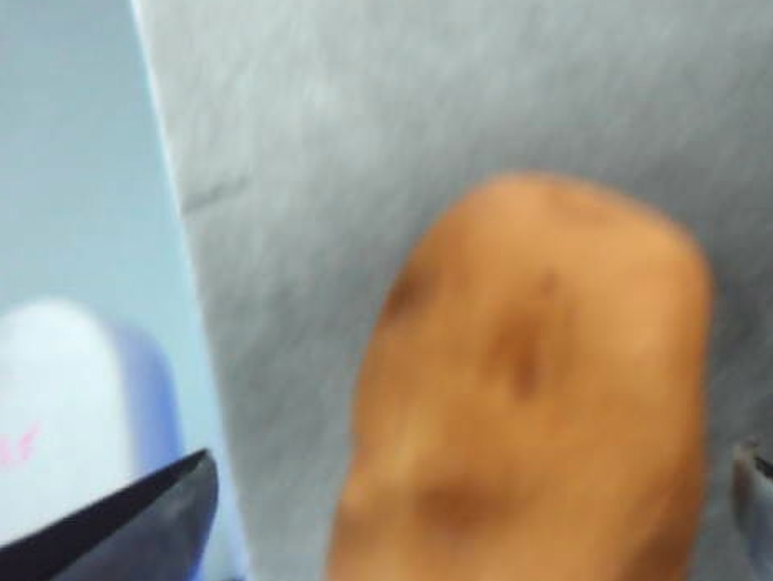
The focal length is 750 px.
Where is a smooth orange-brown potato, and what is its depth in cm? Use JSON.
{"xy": [516, 518], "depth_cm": 10.2}
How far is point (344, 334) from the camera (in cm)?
17.8
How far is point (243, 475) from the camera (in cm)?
17.8
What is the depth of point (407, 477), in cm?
11.0
